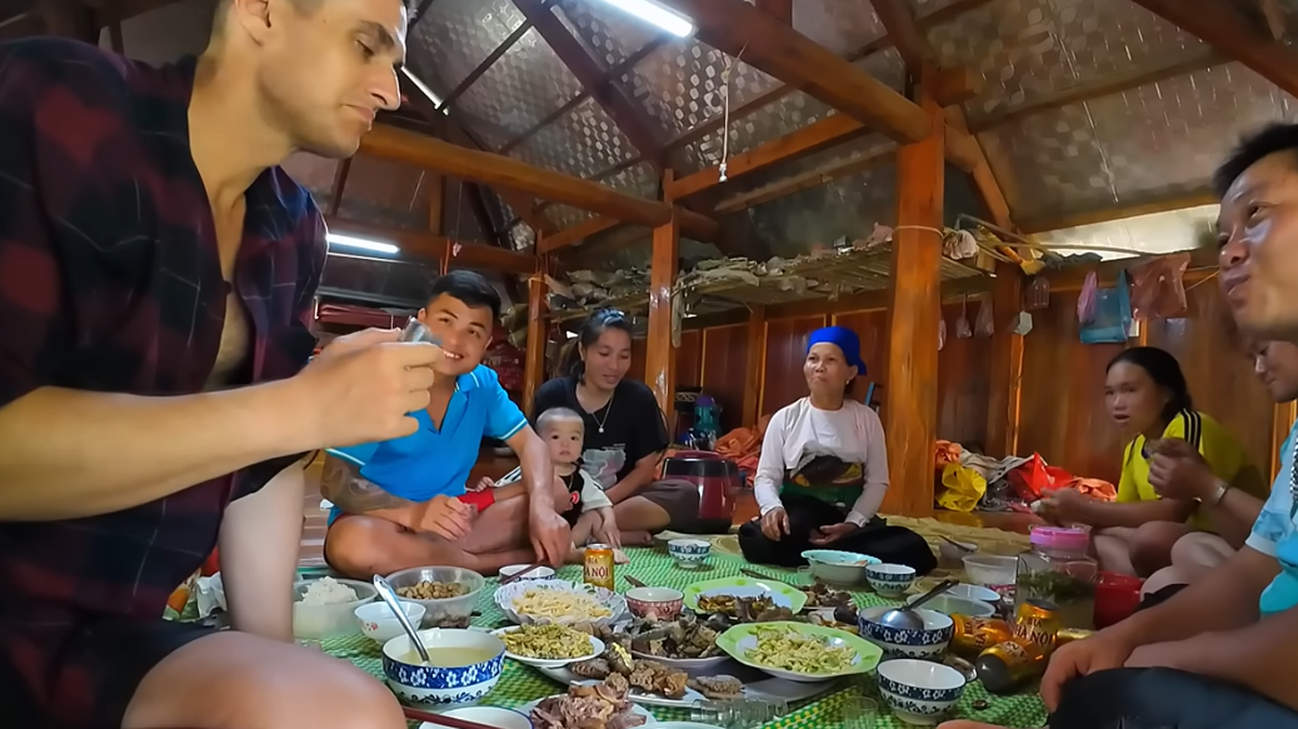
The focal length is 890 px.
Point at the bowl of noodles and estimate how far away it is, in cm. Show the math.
Pixel: (799, 652)
Edge pixels: (717, 642), (880, 659)
Size in pixels = sqrt((880 - 717)^2 + (659 - 642)^2) = 164 px
Physical size ≈ 23.2 cm
Distance from the camera = focal length * physical size / size in pixels = 890 * 23.2 / 164 = 125.9 cm
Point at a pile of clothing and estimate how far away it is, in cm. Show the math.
Pixel: (1002, 480)
Edge pixels: (937, 475), (1117, 492)
Size in pixels = sqrt((1117 - 937)^2 + (492 - 475)^2) = 181 px
Physical size ≈ 69.4 cm
Distance from the camera = focal length * physical size / size in pixels = 890 * 69.4 / 181 = 341.2 cm
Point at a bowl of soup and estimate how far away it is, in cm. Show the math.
Pixel: (444, 668)
Edge pixels: (385, 673), (503, 660)
Size in pixels = sqrt((503 - 385)^2 + (673 - 660)^2) = 119 px
Physical size ≈ 13.8 cm
Distance from the camera = focal length * physical size / size in pixels = 890 * 13.8 / 119 = 103.2 cm
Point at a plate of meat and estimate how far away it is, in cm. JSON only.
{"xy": [585, 718], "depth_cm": 99.6}
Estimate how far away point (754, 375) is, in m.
4.945
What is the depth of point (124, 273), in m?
0.764
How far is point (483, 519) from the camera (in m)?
1.923
